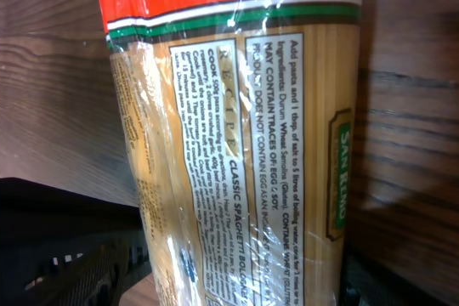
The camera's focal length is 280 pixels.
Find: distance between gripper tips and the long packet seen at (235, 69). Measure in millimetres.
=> 63 mm, roughly.
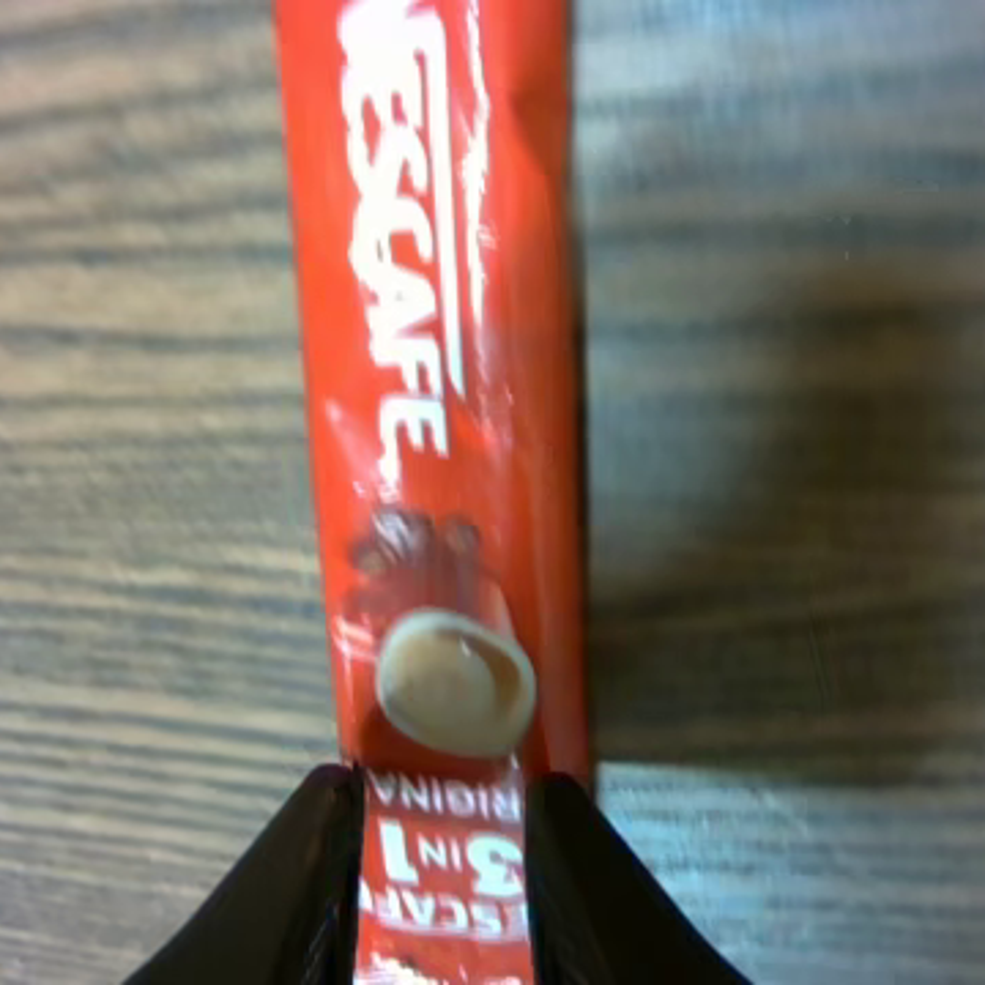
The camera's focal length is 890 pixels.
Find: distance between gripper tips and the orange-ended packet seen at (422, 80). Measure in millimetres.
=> 73 mm, roughly.
